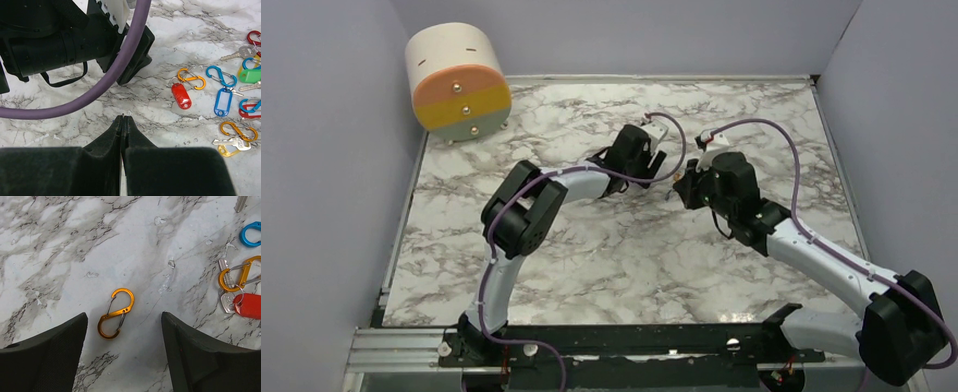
Input: the silver key @ (240, 52) vs pixel (131, 142), which is further away
Output: silver key @ (240, 52)
Input: Find the depth of the orange clip @ (192, 78). I need it in cm.
Output: 27.6
Input: The blue tag @ (223, 102) closer than 13 cm to the lens? Return a boolean.
Output: False
Input: Along the viewing direction, how far away is pixel (21, 90) in cm?
Output: 36.1
